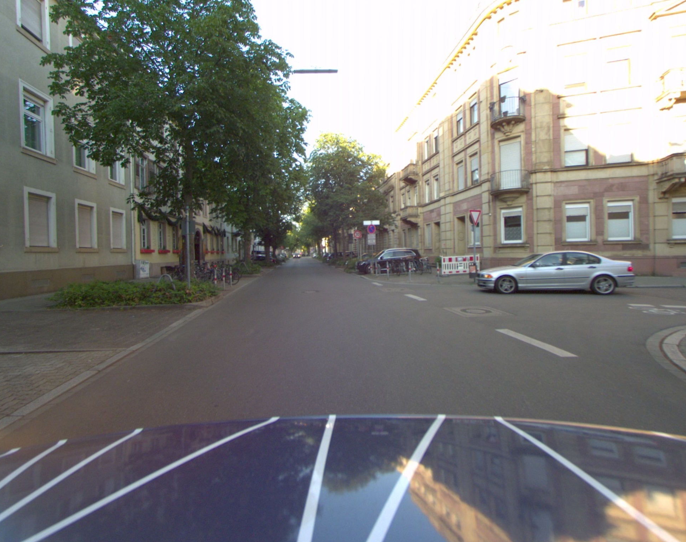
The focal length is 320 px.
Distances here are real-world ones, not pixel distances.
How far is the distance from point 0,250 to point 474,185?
21673 mm

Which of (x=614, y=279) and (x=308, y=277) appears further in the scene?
(x=308, y=277)

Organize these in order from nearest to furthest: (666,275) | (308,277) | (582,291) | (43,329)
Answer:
1. (43,329)
2. (582,291)
3. (666,275)
4. (308,277)

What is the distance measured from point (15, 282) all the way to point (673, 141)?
26.5m

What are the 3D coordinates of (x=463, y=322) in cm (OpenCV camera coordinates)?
(268, 113, 742)

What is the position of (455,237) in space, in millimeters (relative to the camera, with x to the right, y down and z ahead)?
(7480, -2288, 21744)

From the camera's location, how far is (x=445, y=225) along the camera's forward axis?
22.8 metres

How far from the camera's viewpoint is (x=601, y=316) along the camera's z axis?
782 cm

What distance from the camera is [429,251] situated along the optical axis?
2627 centimetres

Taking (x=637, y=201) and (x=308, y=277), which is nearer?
(x=637, y=201)

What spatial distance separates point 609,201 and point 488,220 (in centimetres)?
507

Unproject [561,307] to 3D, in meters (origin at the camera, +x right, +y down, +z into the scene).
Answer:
(5.93, 0.96, 9.06)

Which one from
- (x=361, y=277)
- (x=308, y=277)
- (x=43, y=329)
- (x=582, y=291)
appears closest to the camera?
(x=43, y=329)

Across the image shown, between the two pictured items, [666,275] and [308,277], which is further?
[308,277]

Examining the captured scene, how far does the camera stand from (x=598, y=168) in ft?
49.6

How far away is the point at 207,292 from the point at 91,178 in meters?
9.22

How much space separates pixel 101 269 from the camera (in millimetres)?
14984

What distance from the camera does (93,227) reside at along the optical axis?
14.4 meters

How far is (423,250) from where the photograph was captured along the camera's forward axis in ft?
89.7

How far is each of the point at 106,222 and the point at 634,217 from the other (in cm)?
2499

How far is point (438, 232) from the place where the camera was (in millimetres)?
25214

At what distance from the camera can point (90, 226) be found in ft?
47.2

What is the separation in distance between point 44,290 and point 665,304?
792 inches
